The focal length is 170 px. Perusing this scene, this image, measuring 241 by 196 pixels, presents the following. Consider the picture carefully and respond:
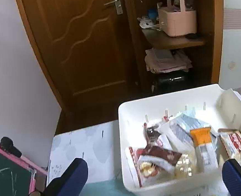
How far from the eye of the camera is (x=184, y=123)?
40.0 centimetres

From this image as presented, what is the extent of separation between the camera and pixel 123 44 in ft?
4.494

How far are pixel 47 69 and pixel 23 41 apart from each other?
14.41 inches

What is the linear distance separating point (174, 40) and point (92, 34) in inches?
28.23

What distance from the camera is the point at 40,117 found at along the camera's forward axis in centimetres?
129.2

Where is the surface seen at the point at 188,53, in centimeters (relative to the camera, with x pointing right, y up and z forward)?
(46.0, 31.6, 108.9)

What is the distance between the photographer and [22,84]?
3.663 ft

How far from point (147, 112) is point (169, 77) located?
2.394 ft

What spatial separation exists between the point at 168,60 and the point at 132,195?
0.985m

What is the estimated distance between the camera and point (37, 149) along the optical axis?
113.2 centimetres

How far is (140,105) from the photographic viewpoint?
448mm

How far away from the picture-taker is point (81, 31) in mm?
1282

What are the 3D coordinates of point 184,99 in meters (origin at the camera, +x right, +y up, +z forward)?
(0.173, -0.004, 0.443)

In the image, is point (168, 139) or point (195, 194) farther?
point (168, 139)

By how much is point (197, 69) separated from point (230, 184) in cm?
104.5

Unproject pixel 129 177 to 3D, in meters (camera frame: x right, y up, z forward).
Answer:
(0.013, -0.148, 0.293)

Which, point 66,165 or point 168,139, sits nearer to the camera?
point 168,139

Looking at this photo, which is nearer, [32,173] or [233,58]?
[32,173]

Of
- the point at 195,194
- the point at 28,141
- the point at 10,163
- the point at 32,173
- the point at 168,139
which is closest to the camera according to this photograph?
the point at 195,194

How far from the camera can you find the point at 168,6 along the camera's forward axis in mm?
982

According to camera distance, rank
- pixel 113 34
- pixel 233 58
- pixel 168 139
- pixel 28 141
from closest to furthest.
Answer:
pixel 168 139, pixel 233 58, pixel 28 141, pixel 113 34

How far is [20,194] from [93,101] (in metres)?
1.256

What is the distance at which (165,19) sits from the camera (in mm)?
855
